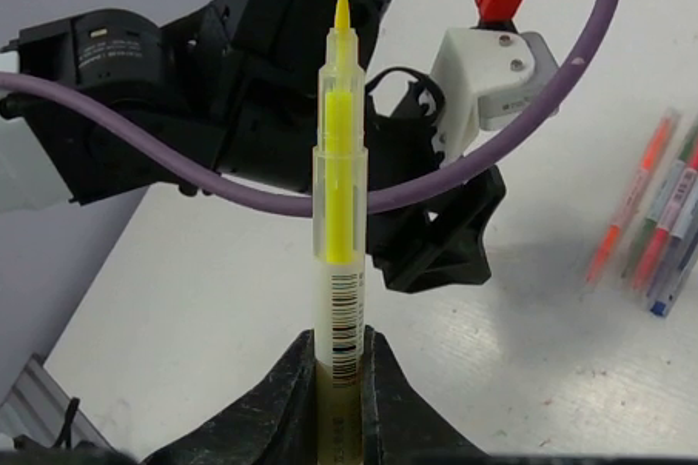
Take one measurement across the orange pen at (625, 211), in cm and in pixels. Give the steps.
Actual size ≈ 14.5 cm
Endpoints: (591, 282), (674, 110)
Size in pixels = √((674 − 591)² + (282 − 110)²) = 191 px
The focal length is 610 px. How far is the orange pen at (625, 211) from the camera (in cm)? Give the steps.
Depth = focal length × actual size ÷ size in pixels = 610 × 14.5 ÷ 191 = 46.3 cm
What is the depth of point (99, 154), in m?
0.264
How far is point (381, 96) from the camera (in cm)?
61.8
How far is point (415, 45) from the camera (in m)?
0.629
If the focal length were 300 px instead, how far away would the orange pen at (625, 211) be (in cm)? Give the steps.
Depth = focal length × actual size ÷ size in pixels = 300 × 14.5 ÷ 191 = 22.8 cm
